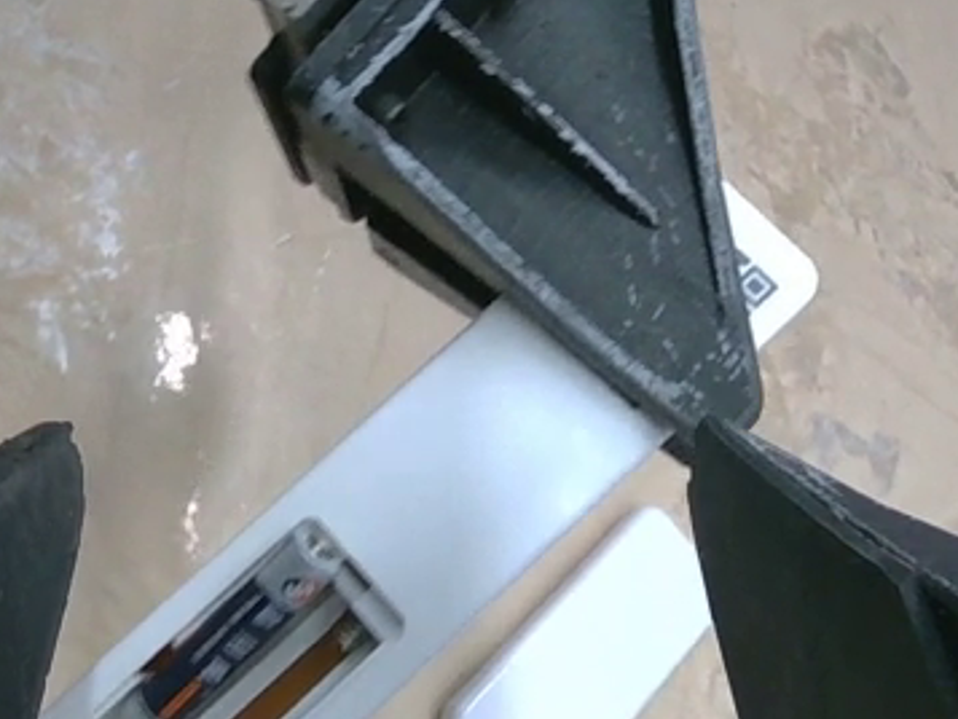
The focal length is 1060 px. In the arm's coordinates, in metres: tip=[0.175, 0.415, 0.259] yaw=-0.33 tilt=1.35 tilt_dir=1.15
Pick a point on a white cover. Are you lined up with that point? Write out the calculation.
White cover: pixel (575, 672)
Spot straight below the gripper: (329, 487)
Gap right in the image ≈ 0.170 m
Gap up in the image ≈ 0.004 m
Image right, in the arm's axes = (cos(yaw), sin(yaw)) = (cos(-0.33), sin(-0.33)) = (0.946, -0.324)
Image up, in the arm's axes = (-sin(yaw), cos(yaw)) = (0.324, 0.946)
Move = gap right * image right + gap up * image up = 0.170 * (0.946, -0.324) + 0.004 * (0.324, 0.946) = (0.162, -0.051) m
New position = tip + move = (0.175, 0.415) + (0.162, -0.051) = (0.337, 0.364) m
Length of the move = sqrt(0.162^2 + (-0.051)^2) = 0.170 m
Lined up (within 0.02 m)? 0.170 >= 0.02, so no
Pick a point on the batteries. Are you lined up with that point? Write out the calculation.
Batteries: pixel (232, 653)
Spot straight below the gripper: (329, 487)
Gap right in the image ≈ -0.010 m
Gap up in the image ≈ -0.023 m
Image right, in the arm's axes = (cos(yaw), sin(yaw)) = (cos(-0.33), sin(-0.33)) = (0.946, -0.324)
Image up, in the arm's axes = (-sin(yaw), cos(yaw)) = (0.324, 0.946)
Move = gap right * image right + gap up * image up = -0.010 * (0.946, -0.324) + (-0.023) * (0.324, 0.946) = (-0.017, -0.019) m
New position = tip + move = (0.175, 0.415) + (-0.017, -0.019) = (0.158, 0.396) m
Length of the move = sqrt((-0.017)^2 + (-0.019)^2) = 0.025 m
Lined up (within 0.02 m)? 0.025 >= 0.02, so no
